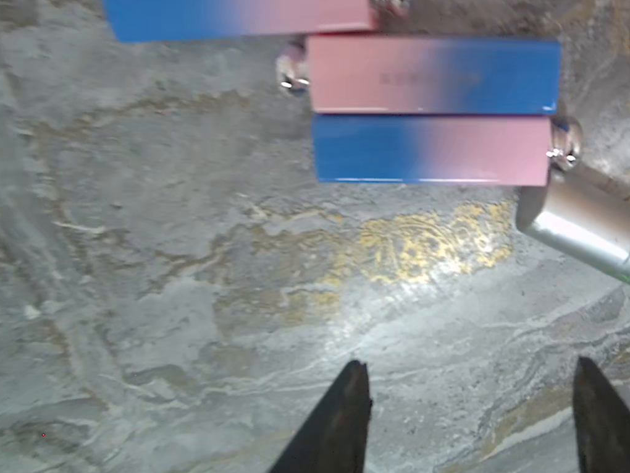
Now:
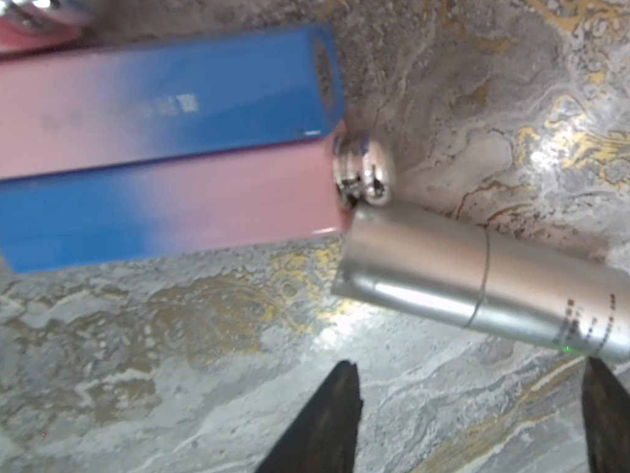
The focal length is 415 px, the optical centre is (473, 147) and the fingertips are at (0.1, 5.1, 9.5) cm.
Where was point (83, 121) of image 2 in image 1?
[404, 81]
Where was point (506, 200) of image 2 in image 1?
out of view
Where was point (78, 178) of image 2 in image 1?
[382, 119]
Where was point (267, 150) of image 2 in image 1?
[512, 118]
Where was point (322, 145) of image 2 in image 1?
[549, 120]
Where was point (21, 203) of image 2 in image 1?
[342, 130]
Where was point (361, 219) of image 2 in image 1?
[556, 180]
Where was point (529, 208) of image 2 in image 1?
out of view
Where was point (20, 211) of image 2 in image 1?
[339, 135]
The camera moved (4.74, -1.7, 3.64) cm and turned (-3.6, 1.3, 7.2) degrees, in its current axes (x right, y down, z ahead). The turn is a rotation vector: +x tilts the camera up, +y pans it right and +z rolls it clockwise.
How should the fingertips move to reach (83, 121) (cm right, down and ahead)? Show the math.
Same point in image 1: (404, 81)
Lens distortion: small
With the camera's turn undone = (404, 81) rotated by (3.6, -1.3, -7.2) degrees = (384, 64)
Shift in x = 384 - 83 = 301 px
Pixels from centre = 384 - 473 = -89 px
Depth = (focal length * move right - pixels from centre * move ahead) / shift = (415 * 4.74 - (-89) * 3.64) / 301 = (1967.1 - (-323.96)) / 301 = 2291.06 / 301 = 7.6 cm
Right of the camera = (x - centre x) * depth / focal length = (83 - 473) * 7.6 / 415 = -7.1 cm
Down from the camera = (y - centre y) * depth / focal length = (121 - 147) * 7.6 / 415 = -0.5 cm
From the fingertips = (right, down, depth) - fingertips = (-7.1, -0.5, 7.6) - (0.1, 5.1, 9.5) = (-7.2, -5.6, -1.9) cm
Is that point where the fingertips would close? no
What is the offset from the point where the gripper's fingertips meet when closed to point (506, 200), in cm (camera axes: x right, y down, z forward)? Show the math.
Same point in image 1: out of view, so can't triangulate
Depth by eye ≈ 11.2 cm
Right of the camera = (x - centre x) * depth / focal length = (506 - 473) * 11.2 / 415 = 0.9 cm
Down from the camera = (y - centre y) * depth / focal length = (200 - 147) * 11.2 / 415 = 1.4 cm
From the fingertips = (right, down, depth) - fingertips = (0.9, 1.4, 11.2) - (0.1, 5.1, 9.5) = (0.8, -3.7, 1.7) cm
Is that point where the fingertips would close? no
